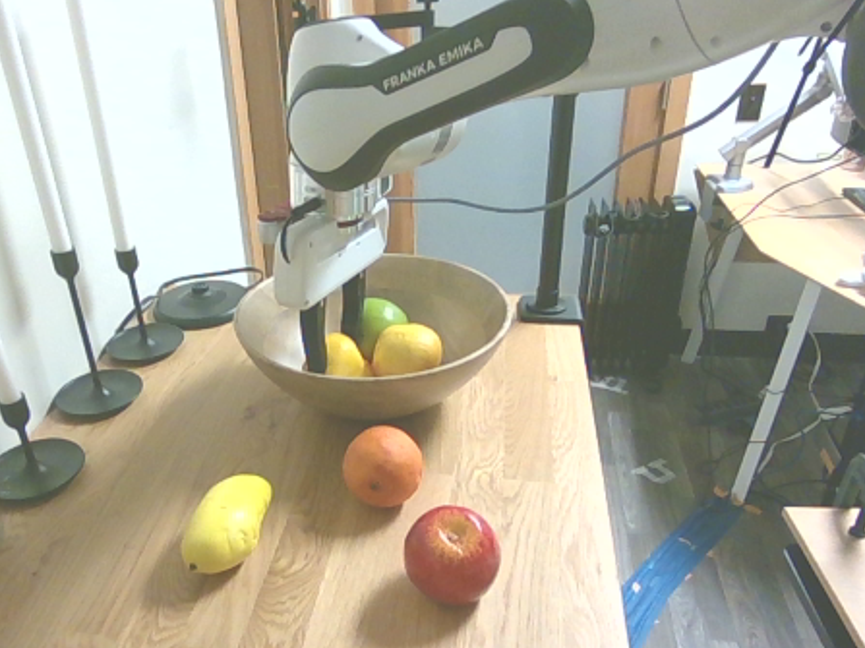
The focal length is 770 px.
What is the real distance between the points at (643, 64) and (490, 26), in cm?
10.4
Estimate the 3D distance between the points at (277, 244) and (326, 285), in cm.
6.9
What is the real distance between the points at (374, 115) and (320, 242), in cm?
17.8
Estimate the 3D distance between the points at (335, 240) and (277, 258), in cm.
7.4
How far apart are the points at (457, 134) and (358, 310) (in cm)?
25.0
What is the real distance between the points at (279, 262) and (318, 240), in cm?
4.2
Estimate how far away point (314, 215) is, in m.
0.74
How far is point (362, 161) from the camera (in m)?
0.59
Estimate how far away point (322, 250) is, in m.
0.74
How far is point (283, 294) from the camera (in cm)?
73.2
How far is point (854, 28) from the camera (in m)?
0.46
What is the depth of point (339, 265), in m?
0.78
